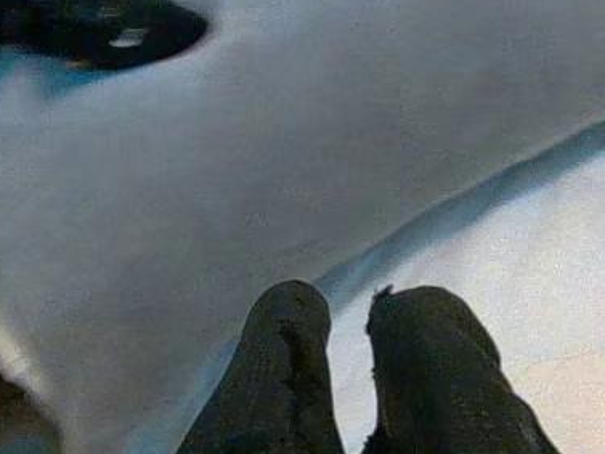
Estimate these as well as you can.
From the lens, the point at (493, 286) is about 29.1 cm away.
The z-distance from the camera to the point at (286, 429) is 6.3 cm.
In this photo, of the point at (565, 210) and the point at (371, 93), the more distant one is the point at (565, 210).
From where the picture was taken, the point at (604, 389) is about 25.3 cm away.
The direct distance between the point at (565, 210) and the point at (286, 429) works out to 28.1 cm.
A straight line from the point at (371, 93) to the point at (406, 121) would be 1.9 cm long.
